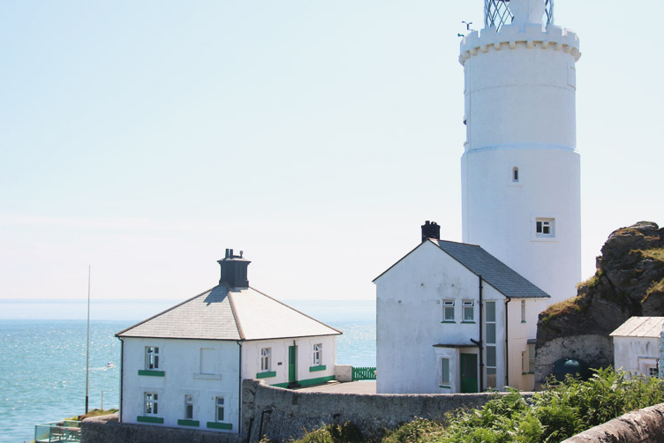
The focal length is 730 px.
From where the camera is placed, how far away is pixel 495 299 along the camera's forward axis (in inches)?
1083

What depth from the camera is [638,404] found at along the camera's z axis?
878 centimetres

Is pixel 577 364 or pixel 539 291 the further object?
pixel 539 291

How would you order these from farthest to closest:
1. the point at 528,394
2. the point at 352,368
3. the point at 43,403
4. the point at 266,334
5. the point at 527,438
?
1. the point at 43,403
2. the point at 352,368
3. the point at 266,334
4. the point at 528,394
5. the point at 527,438

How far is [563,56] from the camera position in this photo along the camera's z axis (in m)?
32.8

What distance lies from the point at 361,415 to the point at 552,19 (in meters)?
20.7

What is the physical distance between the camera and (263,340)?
30.0 metres

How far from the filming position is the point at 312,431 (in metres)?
24.2

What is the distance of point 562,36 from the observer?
3235 centimetres

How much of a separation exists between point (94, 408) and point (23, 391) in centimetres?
1848

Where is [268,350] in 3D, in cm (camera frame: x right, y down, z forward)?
(-264, 542, 3059)

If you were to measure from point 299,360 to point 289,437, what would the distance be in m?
7.52

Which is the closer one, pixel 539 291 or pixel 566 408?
pixel 566 408

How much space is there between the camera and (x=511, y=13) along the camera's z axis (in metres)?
32.8

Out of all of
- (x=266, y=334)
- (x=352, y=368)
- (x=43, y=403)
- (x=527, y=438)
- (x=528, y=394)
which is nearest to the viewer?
(x=527, y=438)

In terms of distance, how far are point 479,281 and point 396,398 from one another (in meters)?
7.28

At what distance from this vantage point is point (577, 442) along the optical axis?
22.9 feet

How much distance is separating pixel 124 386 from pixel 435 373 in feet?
44.2

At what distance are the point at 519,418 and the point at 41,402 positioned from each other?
69521 mm

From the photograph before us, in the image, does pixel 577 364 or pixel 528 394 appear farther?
pixel 577 364

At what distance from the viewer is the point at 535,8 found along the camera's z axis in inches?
1285

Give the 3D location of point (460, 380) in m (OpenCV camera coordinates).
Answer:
(4.91, 6.09, 27.68)

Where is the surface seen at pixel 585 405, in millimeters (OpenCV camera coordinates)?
(3102, 2250, 8814)
